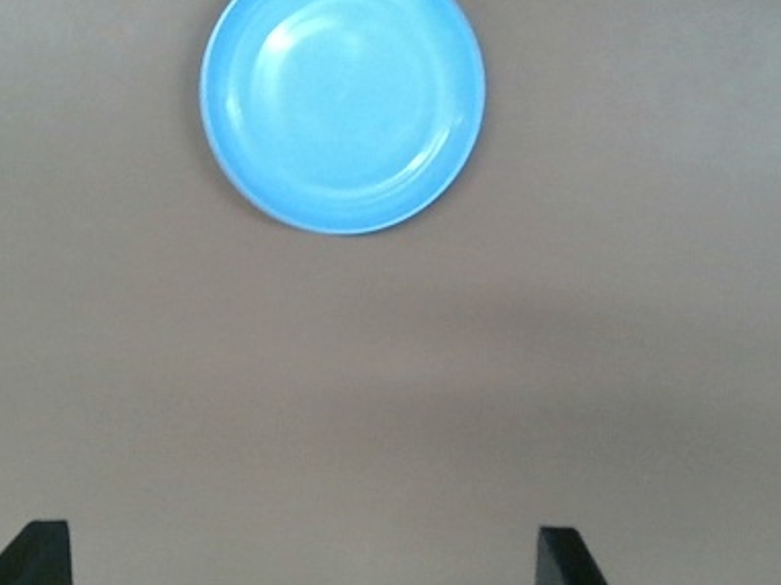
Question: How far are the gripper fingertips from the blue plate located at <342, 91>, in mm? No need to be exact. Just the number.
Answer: 447

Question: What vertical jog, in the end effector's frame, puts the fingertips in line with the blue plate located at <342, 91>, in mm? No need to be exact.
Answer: 128 up

